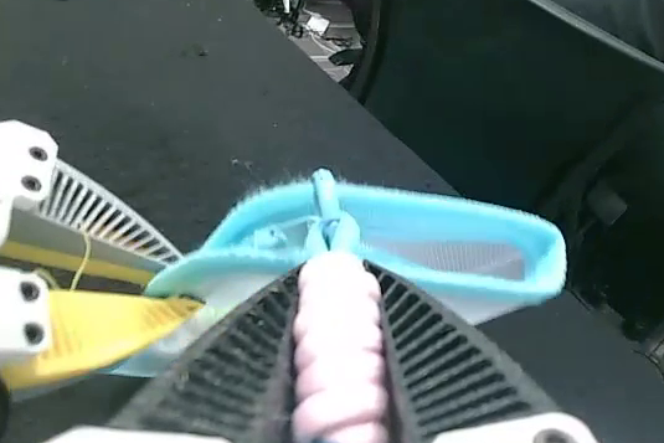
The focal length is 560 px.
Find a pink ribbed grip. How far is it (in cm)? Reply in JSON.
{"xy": [341, 396], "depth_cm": 9.8}
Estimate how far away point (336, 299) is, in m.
0.113
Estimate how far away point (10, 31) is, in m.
0.479
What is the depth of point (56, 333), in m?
0.144
